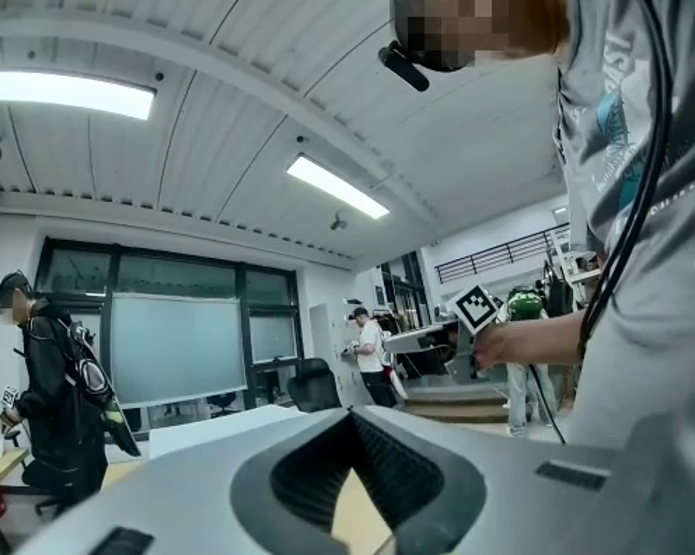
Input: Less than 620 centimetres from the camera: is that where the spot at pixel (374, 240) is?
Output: yes
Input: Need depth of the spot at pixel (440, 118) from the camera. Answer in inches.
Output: That's 62 inches.
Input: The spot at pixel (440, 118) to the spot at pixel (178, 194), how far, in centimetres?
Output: It comes to 267 centimetres.
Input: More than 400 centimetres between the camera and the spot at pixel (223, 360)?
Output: no
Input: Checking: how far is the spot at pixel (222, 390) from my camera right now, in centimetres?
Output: About 229 centimetres from the camera.
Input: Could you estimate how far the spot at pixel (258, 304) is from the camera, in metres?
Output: Roughly 3.09 metres.
